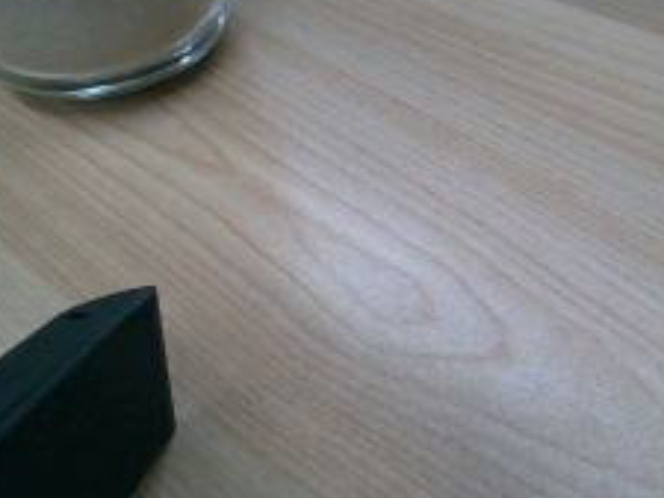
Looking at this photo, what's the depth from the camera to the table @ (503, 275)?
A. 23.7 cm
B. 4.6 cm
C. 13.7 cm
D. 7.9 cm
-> C
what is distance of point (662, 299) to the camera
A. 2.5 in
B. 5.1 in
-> B
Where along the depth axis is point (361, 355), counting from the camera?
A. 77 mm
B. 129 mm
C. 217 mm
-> B
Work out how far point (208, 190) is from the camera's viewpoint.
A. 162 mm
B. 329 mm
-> A
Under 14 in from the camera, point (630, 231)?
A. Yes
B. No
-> A
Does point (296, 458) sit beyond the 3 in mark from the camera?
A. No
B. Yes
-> B
